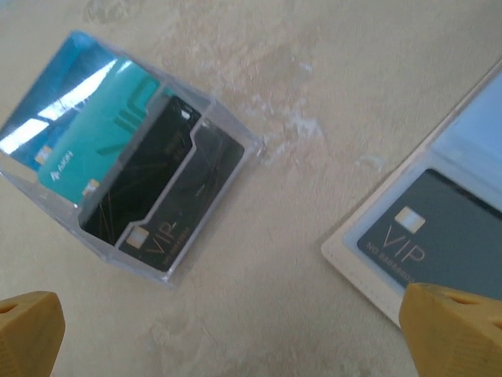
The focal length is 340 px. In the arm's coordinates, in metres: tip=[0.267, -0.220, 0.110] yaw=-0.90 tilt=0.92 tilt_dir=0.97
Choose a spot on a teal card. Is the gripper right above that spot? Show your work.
Teal card: at (75, 167)
Where the gripper would land: (294, 314)
Offset right in the picture ≈ -0.108 m
Offset up in the picture ≈ 0.077 m
Picture right, in the arm's axes = (cos(yaw), sin(yaw)) = (cos(-0.90), sin(-0.90)) = (0.622, -0.783)
Picture up, in the arm's axes = (-sin(yaw), cos(yaw)) = (0.783, 0.622)
Move = offset right × picture right + offset up × picture up = -0.108 × (0.622, -0.783) + 0.077 × (0.783, 0.622) = (-0.007, 0.132) m
Target = tip + move = (0.267, -0.220) + (-0.007, 0.132) = (0.260, -0.088) m
Length of the move = √((-0.007)² + 0.132²) = 0.132 m
Lined up (within 0.02 m)? 0.132 ≥ 0.02, so no
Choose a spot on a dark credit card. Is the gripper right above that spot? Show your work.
Dark credit card: at (440, 236)
Where the gripper would land: (294, 314)
Offset right in the picture ≈ 0.072 m
Offset up in the picture ≈ 0.033 m
Picture right, in the arm's axes = (cos(yaw), sin(yaw)) = (cos(-0.90), sin(-0.90)) = (0.622, -0.783)
Picture up, in the arm's axes = (-sin(yaw), cos(yaw)) = (0.783, 0.622)
Move = offset right × picture right + offset up × picture up = 0.072 × (0.622, -0.783) + 0.033 × (0.783, 0.622) = (0.071, -0.036) m
Target = tip + move = (0.267, -0.220) + (0.071, -0.036) = (0.338, -0.256) m
Length of the move = √(0.071² + (-0.036)²) = 0.080 m
Lined up (within 0.02 m)? 0.080 ≥ 0.02, so no
